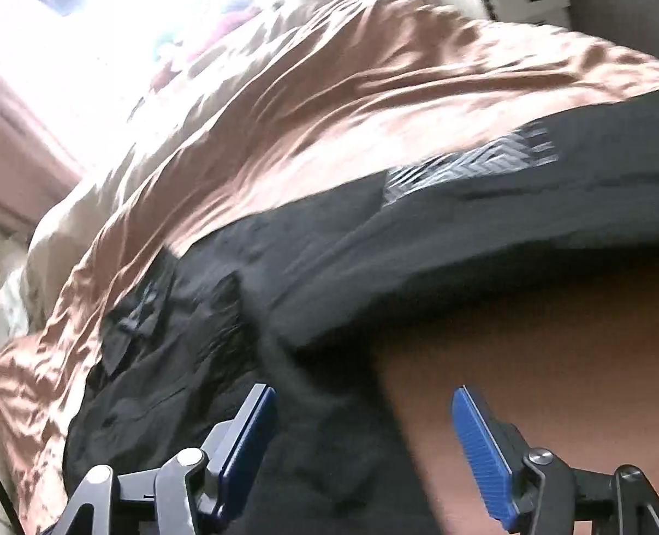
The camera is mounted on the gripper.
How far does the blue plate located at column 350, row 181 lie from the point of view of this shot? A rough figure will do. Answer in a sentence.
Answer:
This photo doesn't show any blue plate.
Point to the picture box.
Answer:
This photo doesn't show any picture box.
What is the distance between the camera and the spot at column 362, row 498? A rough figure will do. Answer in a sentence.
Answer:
The camera sees the spot at column 362, row 498 at a depth of 15 centimeters.
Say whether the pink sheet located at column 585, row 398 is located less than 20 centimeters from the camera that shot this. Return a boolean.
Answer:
True
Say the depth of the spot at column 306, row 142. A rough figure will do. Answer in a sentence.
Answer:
From the viewpoint of this photo, the spot at column 306, row 142 is 47 centimeters away.
